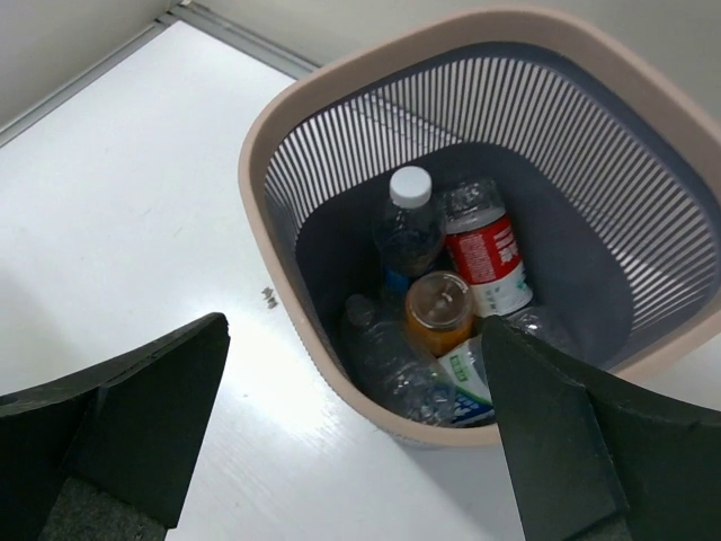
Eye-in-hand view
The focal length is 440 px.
true width of the white cap at x=411, y=185: 3 cm
Distance (the bin at x=526, y=98, the white cap at x=411, y=185): 11 cm
the white cap at x=411, y=185 depth (from camera): 34 cm
the bottle at x=409, y=228 width (real): 6 cm
